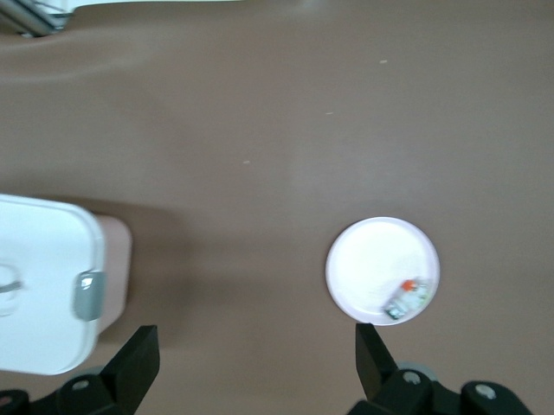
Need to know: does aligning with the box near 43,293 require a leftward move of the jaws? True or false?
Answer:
true
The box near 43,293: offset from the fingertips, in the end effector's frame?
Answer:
30.9 centimeters left / 9.0 centimeters down / 28.5 centimeters forward
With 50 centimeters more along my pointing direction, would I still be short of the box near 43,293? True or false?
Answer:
false
